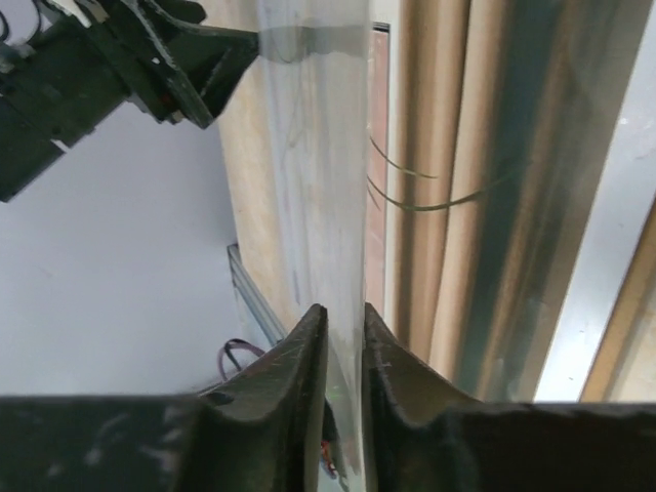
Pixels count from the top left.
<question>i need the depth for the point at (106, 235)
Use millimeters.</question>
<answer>It's about 613 mm away.</answer>
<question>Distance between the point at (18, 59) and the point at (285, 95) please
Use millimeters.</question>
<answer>I'd say 159 mm.</answer>
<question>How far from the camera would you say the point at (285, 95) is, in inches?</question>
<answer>Depth: 12.8 in.</answer>
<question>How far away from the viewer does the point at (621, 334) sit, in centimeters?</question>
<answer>About 13.9 cm.</answer>
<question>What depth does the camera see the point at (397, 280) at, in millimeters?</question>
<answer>259 mm or so.</answer>
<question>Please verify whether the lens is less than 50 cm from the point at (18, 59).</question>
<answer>yes</answer>
